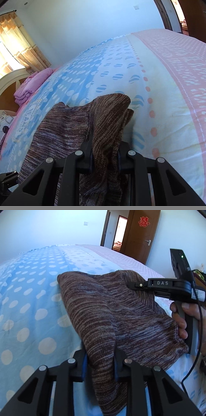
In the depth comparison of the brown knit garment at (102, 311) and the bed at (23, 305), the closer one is the brown knit garment.
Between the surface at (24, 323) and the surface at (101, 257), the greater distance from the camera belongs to the surface at (101, 257).
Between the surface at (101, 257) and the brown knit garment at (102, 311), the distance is 528 mm.
